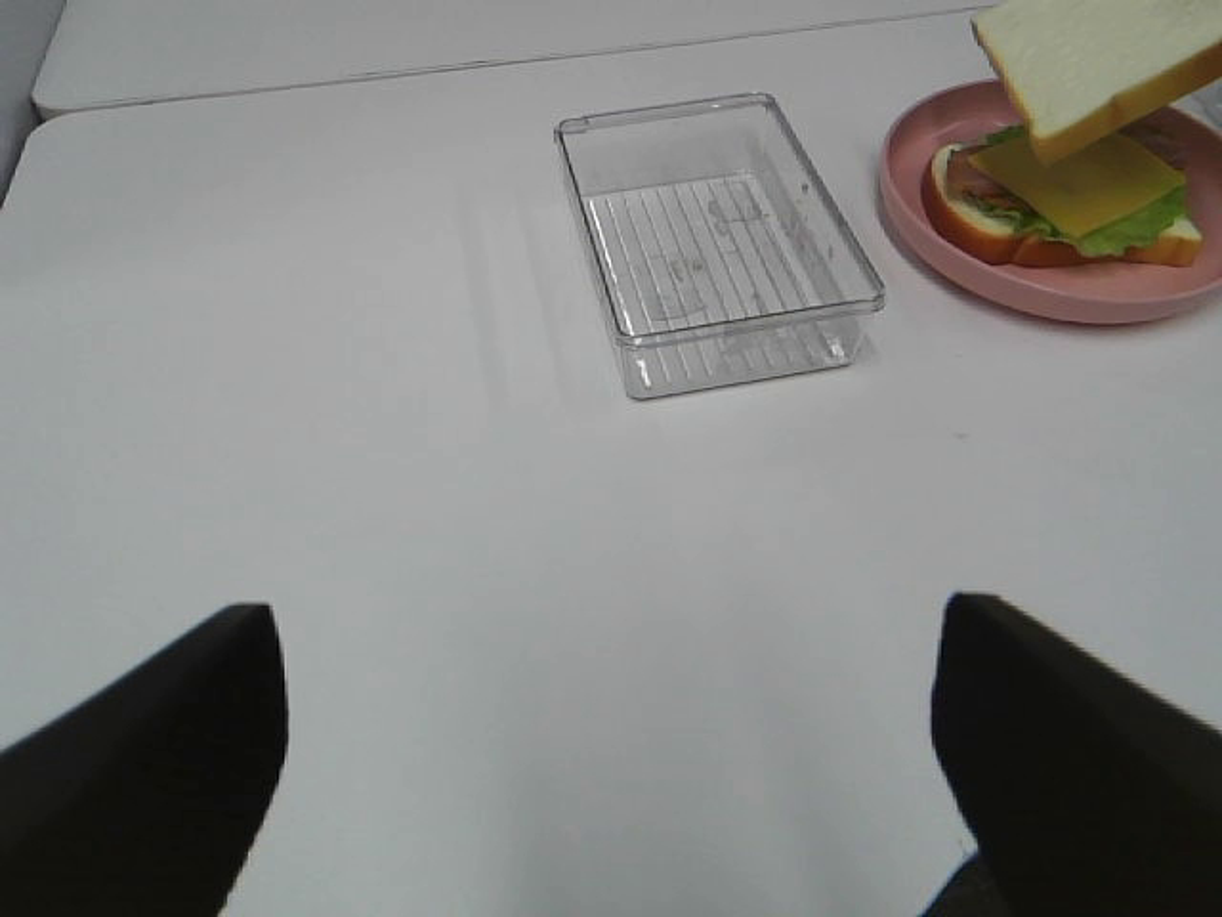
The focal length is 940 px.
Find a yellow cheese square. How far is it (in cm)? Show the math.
Pixel: (1110, 180)
Opposite edges: (1005, 187), (1181, 183)
Size in pixels = sqrt((1181 - 1005)^2 + (187 - 183)^2) = 176 px
Physical size: about 9.8 cm
Depth = focal length * physical size / size in pixels = 940 * 9.8 / 176 = 52.3 cm
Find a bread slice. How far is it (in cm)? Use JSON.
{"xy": [1083, 67], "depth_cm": 46.4}
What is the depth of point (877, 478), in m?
0.442
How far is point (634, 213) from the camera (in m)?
0.575
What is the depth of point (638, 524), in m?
0.427
